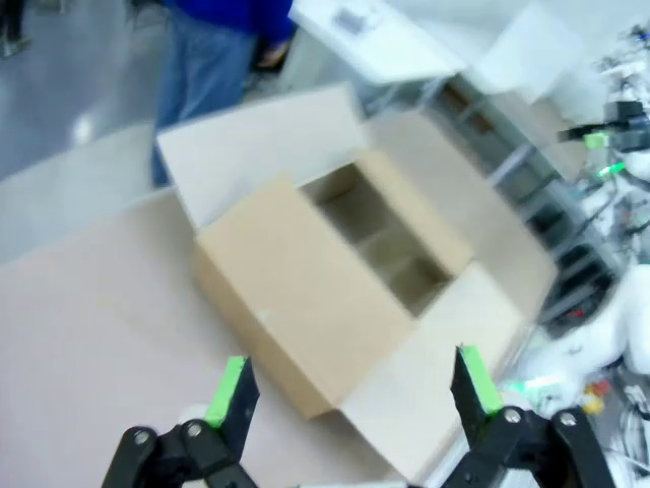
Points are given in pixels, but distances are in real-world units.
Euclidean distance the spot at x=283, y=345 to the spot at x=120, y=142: 1664 mm
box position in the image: x=335, y=276
